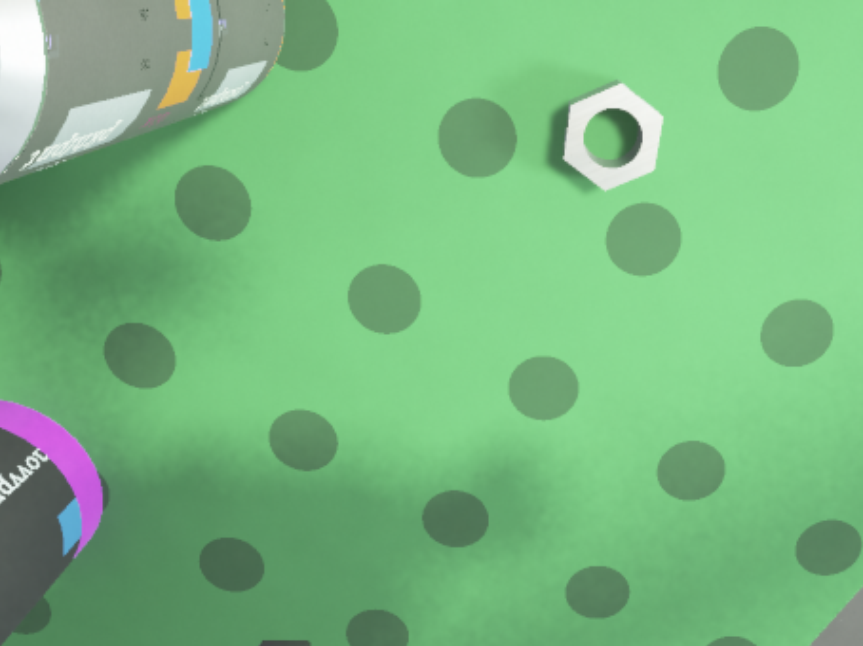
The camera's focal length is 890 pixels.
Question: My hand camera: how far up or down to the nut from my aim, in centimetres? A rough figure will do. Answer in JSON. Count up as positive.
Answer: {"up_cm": 4}

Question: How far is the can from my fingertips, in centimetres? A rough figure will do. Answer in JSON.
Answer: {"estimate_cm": 12}

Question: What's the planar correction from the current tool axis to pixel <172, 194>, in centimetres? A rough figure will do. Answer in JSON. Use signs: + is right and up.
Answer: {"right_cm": -13, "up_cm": 3}

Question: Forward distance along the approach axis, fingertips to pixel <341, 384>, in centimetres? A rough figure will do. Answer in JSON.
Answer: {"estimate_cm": 17}

